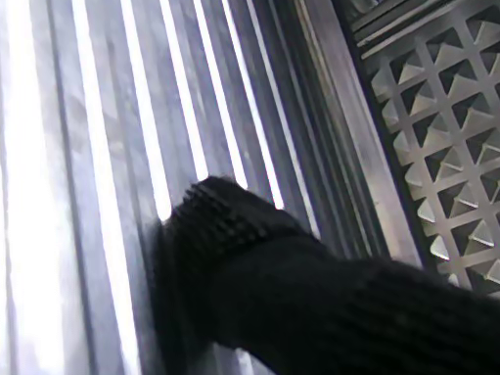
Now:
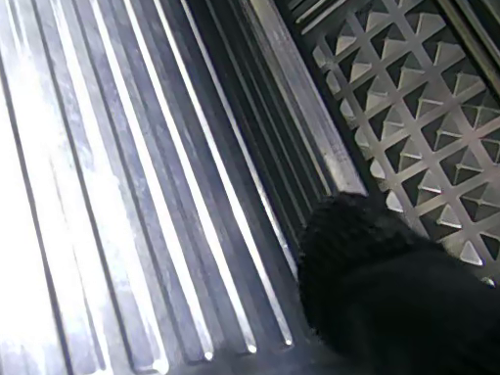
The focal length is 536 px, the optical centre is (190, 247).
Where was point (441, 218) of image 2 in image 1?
[489, 274]
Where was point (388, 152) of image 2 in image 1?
[442, 195]
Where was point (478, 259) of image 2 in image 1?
out of view
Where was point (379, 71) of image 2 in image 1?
[443, 109]
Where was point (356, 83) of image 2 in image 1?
[416, 117]
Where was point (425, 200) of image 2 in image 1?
[474, 251]
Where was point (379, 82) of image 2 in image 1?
[442, 120]
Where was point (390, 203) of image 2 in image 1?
[436, 248]
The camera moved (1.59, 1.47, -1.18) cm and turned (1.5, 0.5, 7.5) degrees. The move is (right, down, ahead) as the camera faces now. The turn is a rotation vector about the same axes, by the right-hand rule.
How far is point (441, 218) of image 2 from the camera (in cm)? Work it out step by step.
Match in image 1: (489, 274)
Lens distortion: small
Corrected for the turn = (489, 274) rotated by (-1.5, -0.5, -7.5) degrees = (485, 249)
Parallax in x = 485 - 441 = 44 px
Pixels from centre = 485 - 190 = 295 px
Depth = (focal length × move right - pixels from centre × move ahead) / parallax = (536 × 1.59 - 295 × (-1.18)) / 44 = (852.24 - (-348.1)) / 44 = 1200.34 / 44 = 27.3 cm
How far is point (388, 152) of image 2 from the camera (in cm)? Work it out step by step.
Match in image 1: (442, 195)
Lens distortion: small
Corrected for the turn = (442, 195) rotated by (-1.5, -0.5, -7.5) degrees = (428, 177)
Parallax in x = 428 - 388 = 40 px
Pixels from centre = 428 - 190 = 238 px
Depth = (focal length × move right - pixels from centre × move ahead) / parallax = (536 × 1.59 - 238 × (-1.18)) / 40 = (852.24 - (-280.84)) / 40 = 1133.08 / 40 = 28.3 cm
